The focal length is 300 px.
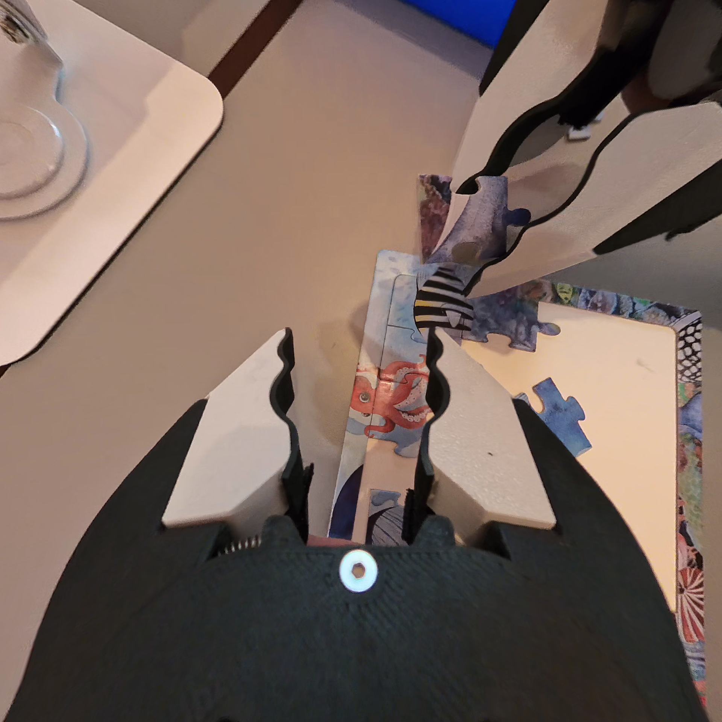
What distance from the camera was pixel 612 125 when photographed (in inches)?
8.66

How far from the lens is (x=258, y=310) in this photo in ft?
0.606

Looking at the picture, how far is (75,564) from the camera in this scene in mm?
54

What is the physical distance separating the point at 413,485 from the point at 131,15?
1.210 feet

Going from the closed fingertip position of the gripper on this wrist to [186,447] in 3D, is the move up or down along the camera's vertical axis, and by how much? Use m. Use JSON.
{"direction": "down", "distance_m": 0.037}

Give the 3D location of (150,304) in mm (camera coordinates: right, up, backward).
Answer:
(-126, 34, -181)

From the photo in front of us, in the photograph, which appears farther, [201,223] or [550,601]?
[201,223]

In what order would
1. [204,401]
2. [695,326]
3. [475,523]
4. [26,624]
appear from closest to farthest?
[475,523] → [204,401] → [26,624] → [695,326]

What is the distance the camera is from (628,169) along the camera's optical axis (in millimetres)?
95

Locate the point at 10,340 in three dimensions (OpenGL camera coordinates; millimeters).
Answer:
(-197, 11, -170)

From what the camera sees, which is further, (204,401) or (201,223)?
(201,223)

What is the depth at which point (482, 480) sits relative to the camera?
0.221ft

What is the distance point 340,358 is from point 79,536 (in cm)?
16.7

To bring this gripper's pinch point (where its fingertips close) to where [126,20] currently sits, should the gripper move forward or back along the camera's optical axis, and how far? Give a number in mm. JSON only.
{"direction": "forward", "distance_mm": 60}

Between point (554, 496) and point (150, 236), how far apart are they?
0.237 meters

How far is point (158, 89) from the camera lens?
200 millimetres

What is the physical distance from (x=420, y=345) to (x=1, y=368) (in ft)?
0.789

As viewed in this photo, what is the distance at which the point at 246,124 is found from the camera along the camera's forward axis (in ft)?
0.670

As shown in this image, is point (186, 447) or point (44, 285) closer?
point (186, 447)

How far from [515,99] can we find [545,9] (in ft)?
0.071

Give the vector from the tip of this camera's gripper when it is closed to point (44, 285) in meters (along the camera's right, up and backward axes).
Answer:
(-0.184, 0.028, -0.024)

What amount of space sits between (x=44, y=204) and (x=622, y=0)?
279 mm

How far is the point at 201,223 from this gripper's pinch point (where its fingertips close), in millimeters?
130

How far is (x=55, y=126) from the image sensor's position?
186mm

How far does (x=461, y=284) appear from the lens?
194mm

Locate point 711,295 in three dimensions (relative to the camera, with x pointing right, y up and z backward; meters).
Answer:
(0.234, 0.044, -0.203)

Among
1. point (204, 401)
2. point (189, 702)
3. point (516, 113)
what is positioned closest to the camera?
point (189, 702)
